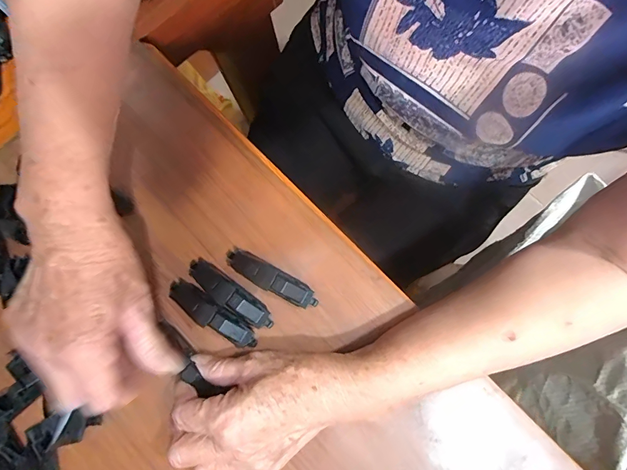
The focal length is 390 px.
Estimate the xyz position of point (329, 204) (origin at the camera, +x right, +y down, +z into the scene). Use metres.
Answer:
(0.020, -0.035, 0.441)

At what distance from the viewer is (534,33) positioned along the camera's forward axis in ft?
0.710

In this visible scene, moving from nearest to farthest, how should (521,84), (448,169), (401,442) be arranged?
(521,84), (401,442), (448,169)

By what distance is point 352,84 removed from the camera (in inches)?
15.02

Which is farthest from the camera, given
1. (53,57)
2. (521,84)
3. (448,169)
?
(448,169)

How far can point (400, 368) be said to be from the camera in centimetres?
25.7

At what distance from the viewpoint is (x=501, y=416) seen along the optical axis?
0.292m

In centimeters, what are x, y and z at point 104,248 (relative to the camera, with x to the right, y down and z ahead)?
(-12.7, 0.8, 24.7)

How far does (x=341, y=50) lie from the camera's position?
385mm

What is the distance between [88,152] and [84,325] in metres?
0.103

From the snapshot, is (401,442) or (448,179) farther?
(448,179)

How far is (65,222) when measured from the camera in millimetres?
238

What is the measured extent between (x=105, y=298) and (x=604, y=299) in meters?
0.311

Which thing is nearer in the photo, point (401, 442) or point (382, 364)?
point (382, 364)

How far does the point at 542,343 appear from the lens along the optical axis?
0.811 feet

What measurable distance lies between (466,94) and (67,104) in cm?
26.5

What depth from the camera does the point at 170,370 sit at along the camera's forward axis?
0.280 meters

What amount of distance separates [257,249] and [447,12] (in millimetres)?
224

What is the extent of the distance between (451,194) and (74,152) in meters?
0.342

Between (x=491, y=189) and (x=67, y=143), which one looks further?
(x=491, y=189)

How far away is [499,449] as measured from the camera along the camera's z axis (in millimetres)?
286

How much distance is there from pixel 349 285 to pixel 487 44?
0.201m

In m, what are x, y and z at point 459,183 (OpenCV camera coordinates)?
(0.159, -0.056, 0.406)
